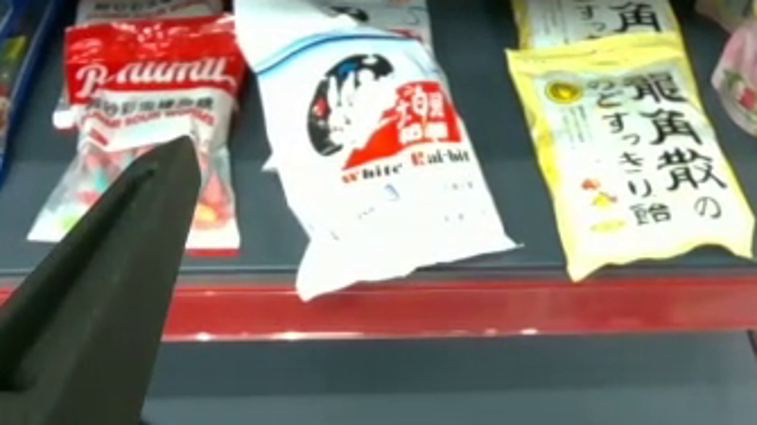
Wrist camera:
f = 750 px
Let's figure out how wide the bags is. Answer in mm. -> 116
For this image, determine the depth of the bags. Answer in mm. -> 455
